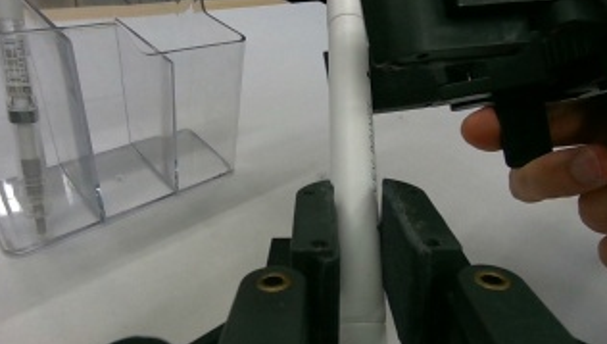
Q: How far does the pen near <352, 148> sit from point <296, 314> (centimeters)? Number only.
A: 4.9
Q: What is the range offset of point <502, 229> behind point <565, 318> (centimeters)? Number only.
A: 5.1
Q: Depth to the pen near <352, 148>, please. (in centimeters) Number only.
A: 9.8
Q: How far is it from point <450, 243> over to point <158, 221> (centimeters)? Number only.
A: 18.7
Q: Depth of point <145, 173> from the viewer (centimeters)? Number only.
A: 22.0
